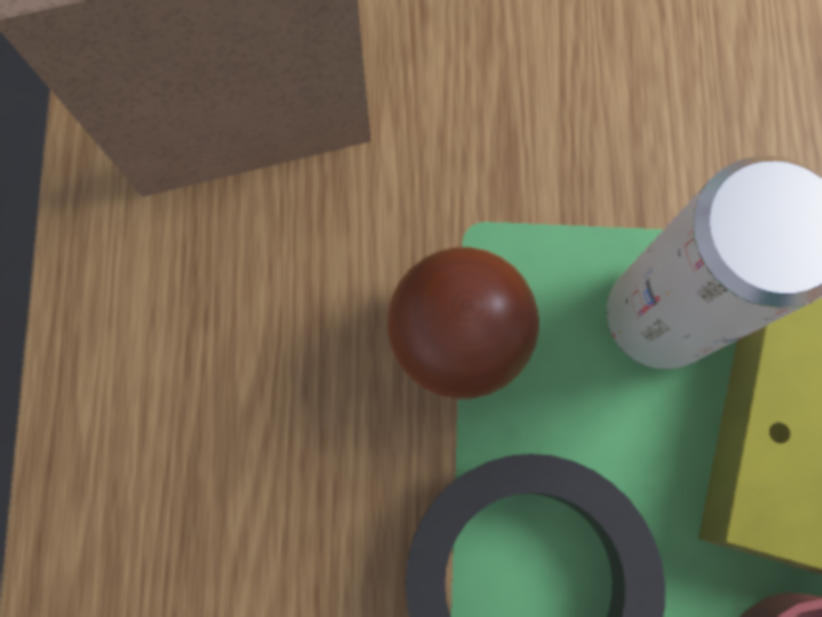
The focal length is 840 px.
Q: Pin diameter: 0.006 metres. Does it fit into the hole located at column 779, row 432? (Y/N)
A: Y
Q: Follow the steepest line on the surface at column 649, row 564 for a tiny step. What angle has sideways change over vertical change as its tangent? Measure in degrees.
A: 90 deg
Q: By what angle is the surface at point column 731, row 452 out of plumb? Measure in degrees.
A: 0 deg
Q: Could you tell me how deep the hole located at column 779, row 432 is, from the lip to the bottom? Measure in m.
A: 0.007 metres
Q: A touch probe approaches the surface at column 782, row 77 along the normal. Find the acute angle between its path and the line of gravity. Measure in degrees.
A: 0 deg
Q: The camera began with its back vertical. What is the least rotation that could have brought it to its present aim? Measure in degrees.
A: 77 deg
